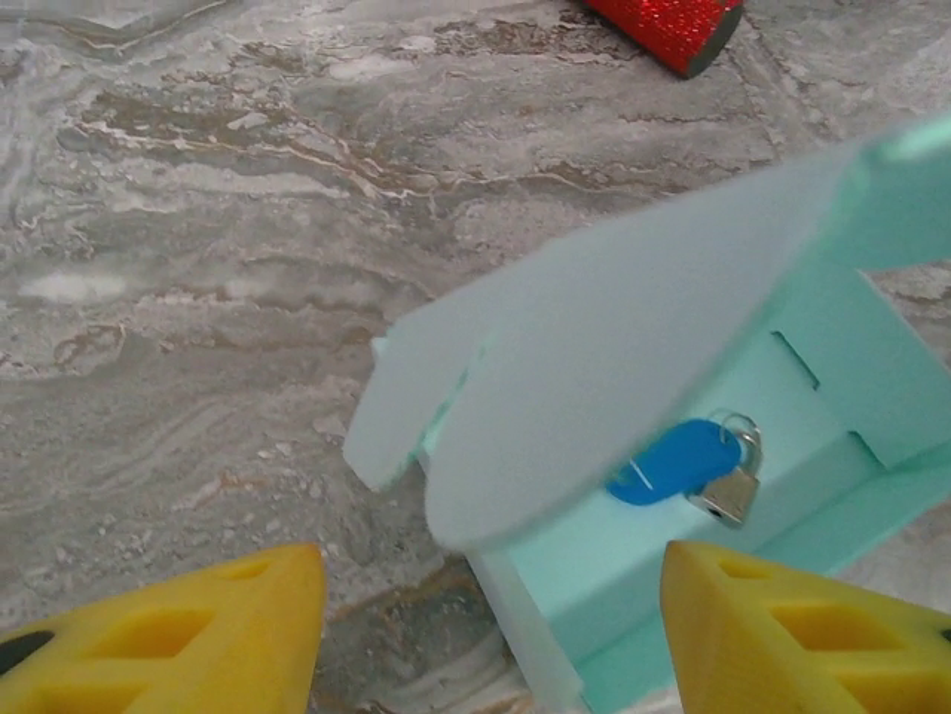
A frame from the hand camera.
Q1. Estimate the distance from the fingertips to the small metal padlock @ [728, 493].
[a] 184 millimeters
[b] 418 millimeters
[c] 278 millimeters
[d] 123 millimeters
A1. [d] 123 millimeters

